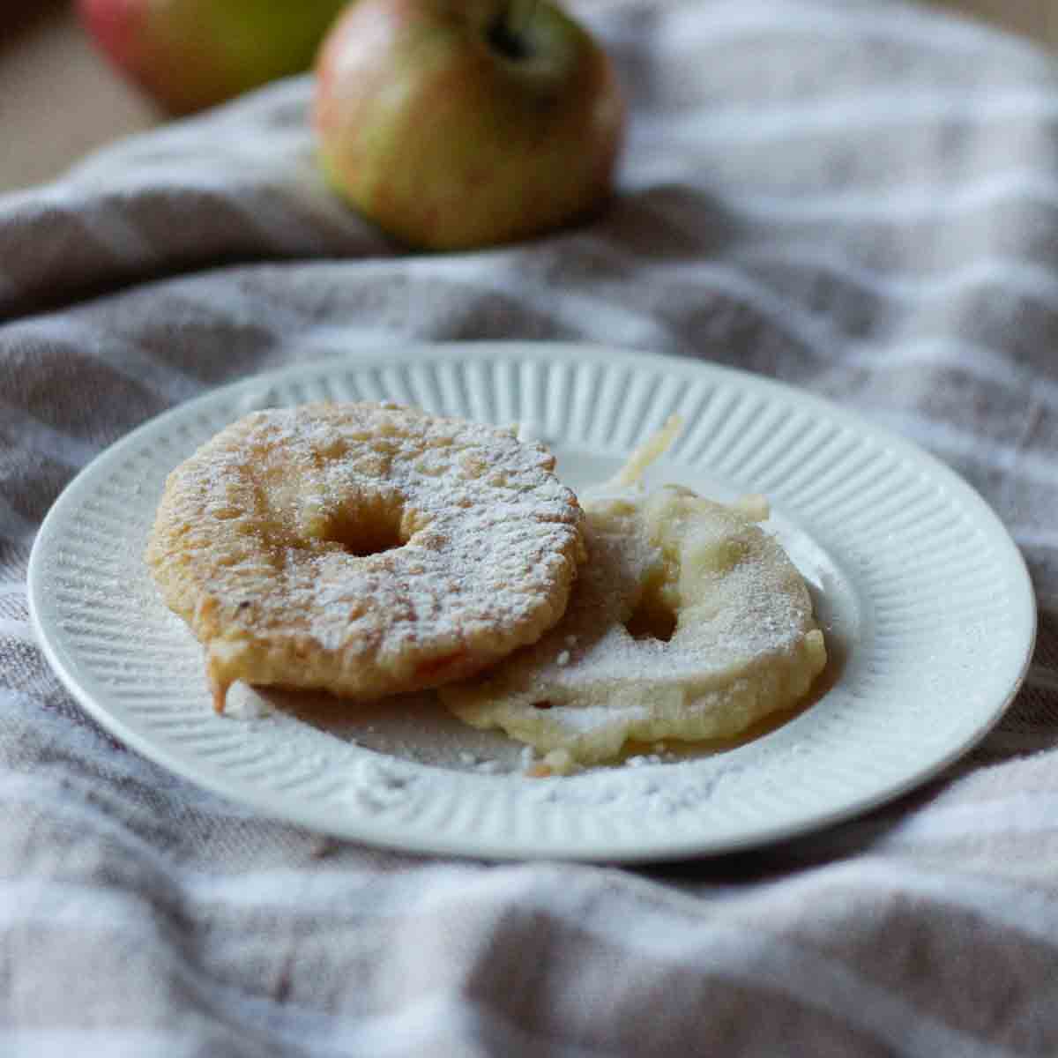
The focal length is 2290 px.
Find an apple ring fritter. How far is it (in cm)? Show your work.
Position in the image: (361, 549)
Edges: (146, 555), (581, 540)
Apparent size = √((581 − 146)² + (555 − 540)²) = 435 px
True size ≈ 8.2 cm
Distance = focal length × true size / apparent size = 2290 × 8.2 / 435 = 43.2 cm
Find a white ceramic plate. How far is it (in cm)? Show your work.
Position in the image: (459, 779)
Edges: (37, 631), (1030, 609)
Apparent size = √((1030 − 37)² + (631 − 609)²) = 993 px
True size ≈ 18.8 cm
Distance = focal length × true size / apparent size = 2290 × 18.8 / 993 = 43.4 cm
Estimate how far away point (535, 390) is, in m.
0.516
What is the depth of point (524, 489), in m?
0.445
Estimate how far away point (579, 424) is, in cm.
51.1
